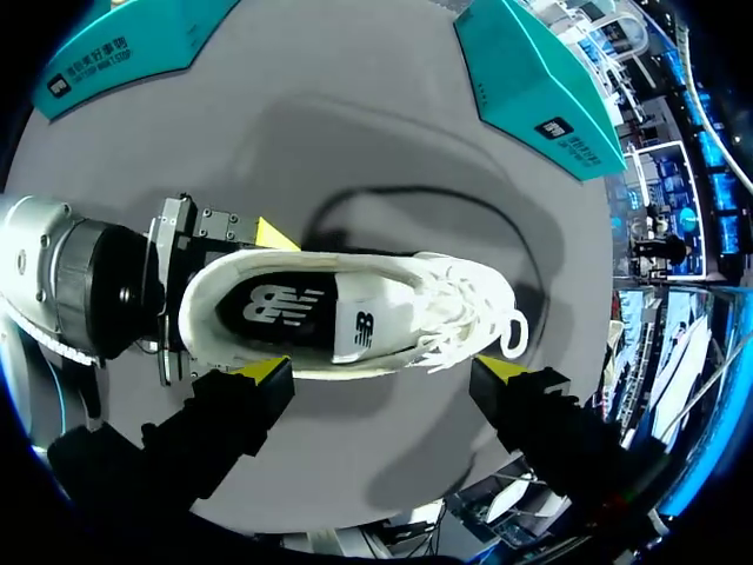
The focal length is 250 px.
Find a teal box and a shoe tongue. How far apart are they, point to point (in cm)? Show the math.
Teal box: at (534, 91), depth ≈ 20.7 cm
Shoe tongue: at (361, 305), depth ≈ 14.0 cm
Offset in the image plane ≈ 31.9 cm
Depth offset = 20.7 - 14.0 = 6.7 cm
Straight-line distance = sqrt(offset in the image plane^2 + depth offset^2) = sqrt(31.9^2 + 6.7^2) = 32.6 cm
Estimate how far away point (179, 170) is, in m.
0.167
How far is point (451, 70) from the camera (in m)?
0.289
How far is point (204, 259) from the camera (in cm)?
17.5
